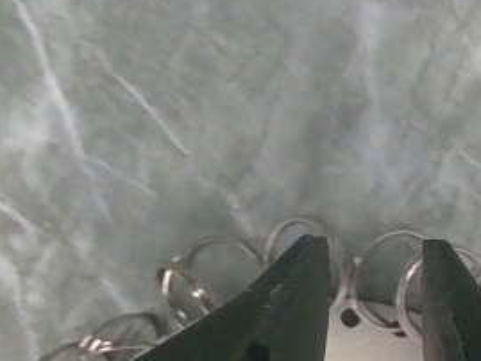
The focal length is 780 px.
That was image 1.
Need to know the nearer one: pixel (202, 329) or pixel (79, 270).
pixel (202, 329)
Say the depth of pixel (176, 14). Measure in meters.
0.170 meters
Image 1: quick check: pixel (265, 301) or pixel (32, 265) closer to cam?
pixel (265, 301)
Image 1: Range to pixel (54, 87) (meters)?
0.181 meters
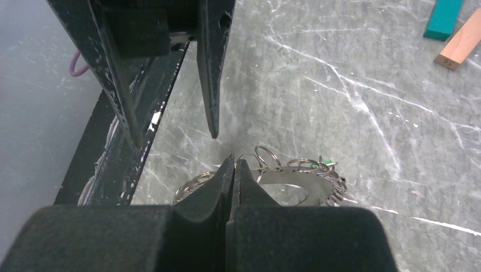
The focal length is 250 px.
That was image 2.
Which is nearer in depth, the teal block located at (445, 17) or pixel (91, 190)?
the teal block located at (445, 17)
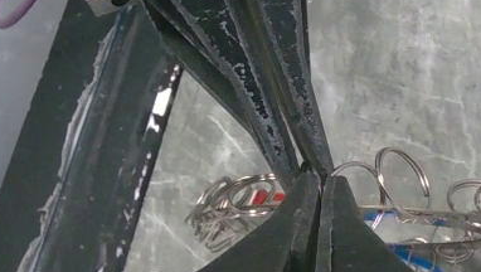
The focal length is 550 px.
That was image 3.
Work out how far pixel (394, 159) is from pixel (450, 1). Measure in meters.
0.100 meters
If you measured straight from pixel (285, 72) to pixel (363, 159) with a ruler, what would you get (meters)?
0.175 meters
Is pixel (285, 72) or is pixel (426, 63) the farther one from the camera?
pixel (426, 63)
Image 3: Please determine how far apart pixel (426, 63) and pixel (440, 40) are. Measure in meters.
0.016 meters
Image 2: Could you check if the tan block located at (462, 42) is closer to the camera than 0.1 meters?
no
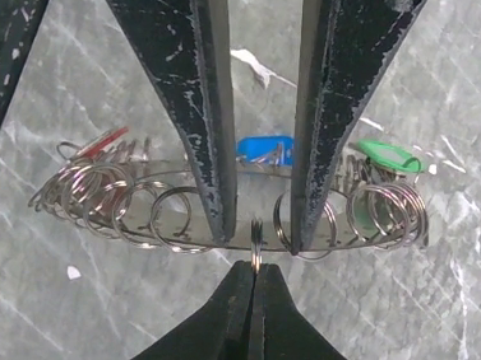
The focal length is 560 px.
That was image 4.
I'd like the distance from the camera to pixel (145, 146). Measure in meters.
0.348 meters
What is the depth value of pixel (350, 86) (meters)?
0.105 meters
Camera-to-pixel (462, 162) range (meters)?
0.355 meters
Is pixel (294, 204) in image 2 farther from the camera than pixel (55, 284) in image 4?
no
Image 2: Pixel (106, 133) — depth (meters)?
0.366 meters
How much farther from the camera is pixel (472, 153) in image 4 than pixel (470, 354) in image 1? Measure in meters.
0.269 meters
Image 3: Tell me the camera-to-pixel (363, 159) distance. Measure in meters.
0.304 meters
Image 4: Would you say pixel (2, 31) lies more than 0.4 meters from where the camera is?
no
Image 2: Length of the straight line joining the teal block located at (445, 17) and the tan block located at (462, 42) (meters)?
0.040 meters
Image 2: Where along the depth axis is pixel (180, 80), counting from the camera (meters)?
0.370 meters
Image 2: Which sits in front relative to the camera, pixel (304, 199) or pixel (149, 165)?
pixel (304, 199)
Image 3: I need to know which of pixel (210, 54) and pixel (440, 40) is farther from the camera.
pixel (440, 40)
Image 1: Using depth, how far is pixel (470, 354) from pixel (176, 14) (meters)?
0.109 meters
